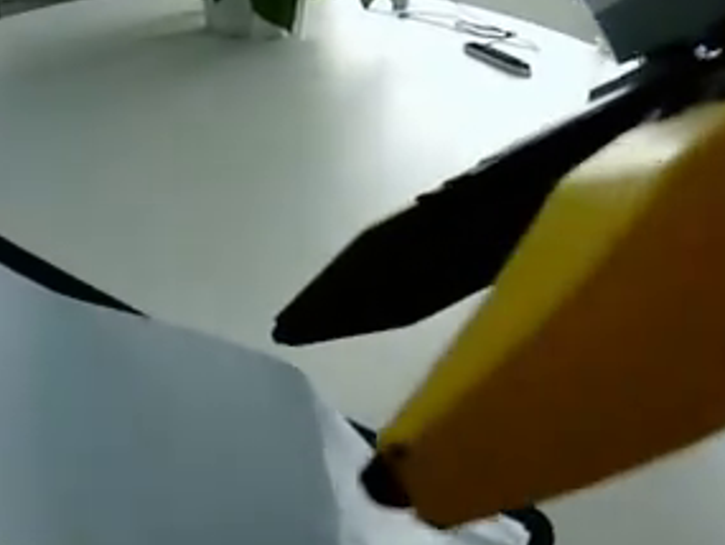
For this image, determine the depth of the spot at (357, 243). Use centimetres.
13.2 cm.
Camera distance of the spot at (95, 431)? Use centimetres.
13.7 cm.
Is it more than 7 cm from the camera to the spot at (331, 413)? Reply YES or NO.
YES.
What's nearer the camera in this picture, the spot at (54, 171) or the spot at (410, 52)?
The spot at (54, 171).
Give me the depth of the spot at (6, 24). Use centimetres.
71.8 cm.
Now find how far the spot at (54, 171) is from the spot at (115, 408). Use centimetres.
20.1 cm.
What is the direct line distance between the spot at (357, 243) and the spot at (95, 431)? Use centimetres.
9.3 cm.
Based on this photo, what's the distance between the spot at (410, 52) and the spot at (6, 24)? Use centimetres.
68.9 cm.
